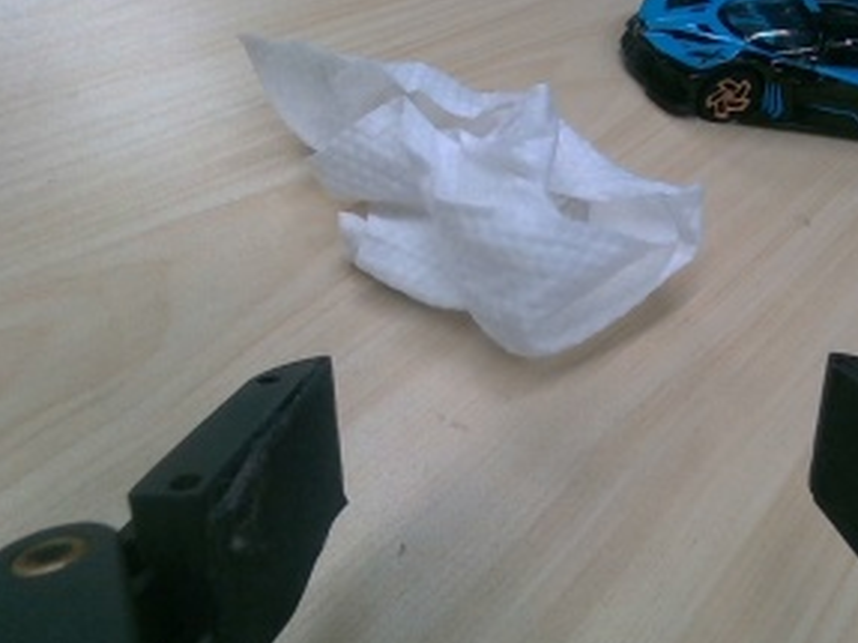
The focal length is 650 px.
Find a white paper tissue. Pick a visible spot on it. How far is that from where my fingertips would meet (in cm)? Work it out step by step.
Where the fingertips would meet: at (569, 396), depth ≈ 11.4 cm
White paper tissue: at (512, 228), depth ≈ 14.5 cm
Ahead = object depth − fingertip depth = 14.5 − 11.4 = 3.1 cm
Right of the fingertips ≈ -1.0 cm
Down from the fingertips ≈ -3.5 cm
Distance = √(ahead² + right² + down²) = √(3.1² + (-1.0)² + (-3.5)²) = 4.8 cm
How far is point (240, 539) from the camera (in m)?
0.07
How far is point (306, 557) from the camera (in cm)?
8.4
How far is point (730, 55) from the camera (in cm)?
22.9
